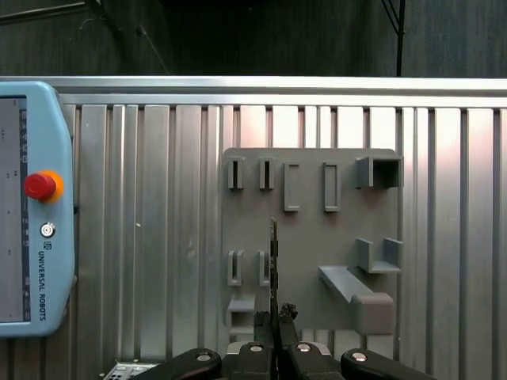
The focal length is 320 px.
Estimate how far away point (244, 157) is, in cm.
37.7
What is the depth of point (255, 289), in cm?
37.5
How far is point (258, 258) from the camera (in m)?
0.375
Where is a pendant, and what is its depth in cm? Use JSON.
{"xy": [32, 206], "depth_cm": 35.2}
